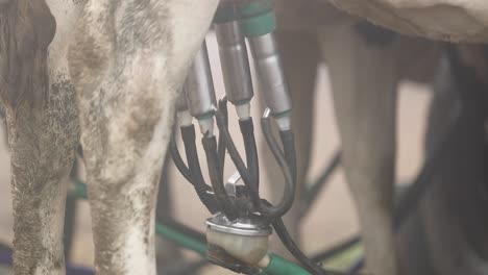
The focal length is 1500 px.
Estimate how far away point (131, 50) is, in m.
2.412
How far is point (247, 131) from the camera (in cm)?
260.6
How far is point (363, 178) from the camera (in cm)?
365.4
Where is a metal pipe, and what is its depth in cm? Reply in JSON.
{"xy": [235, 63], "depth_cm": 258.5}
